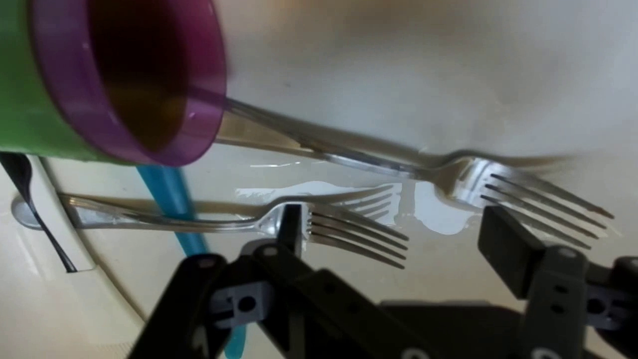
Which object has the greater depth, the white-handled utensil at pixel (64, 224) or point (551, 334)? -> Ranking the white-handled utensil at pixel (64, 224) and point (551, 334) by depth, the farther comes out as the white-handled utensil at pixel (64, 224).
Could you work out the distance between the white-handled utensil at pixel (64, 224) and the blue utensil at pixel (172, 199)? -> Between the white-handled utensil at pixel (64, 224) and the blue utensil at pixel (172, 199), the distance is 6.4 cm.
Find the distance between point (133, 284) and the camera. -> The depth of point (133, 284) is 22.8 cm.
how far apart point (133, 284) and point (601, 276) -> The actual distance between point (133, 284) and point (601, 276) is close to 23.7 cm.
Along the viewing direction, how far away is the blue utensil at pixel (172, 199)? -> Relative to the camera, the blue utensil at pixel (172, 199) sits at a depth of 19.4 cm.
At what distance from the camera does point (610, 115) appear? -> The range from the camera to point (610, 115) is 16.5 cm.
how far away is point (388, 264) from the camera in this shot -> The image puts point (388, 264) at a depth of 21.4 cm.
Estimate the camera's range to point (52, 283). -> From the lens, point (52, 283) is about 22.3 cm away.
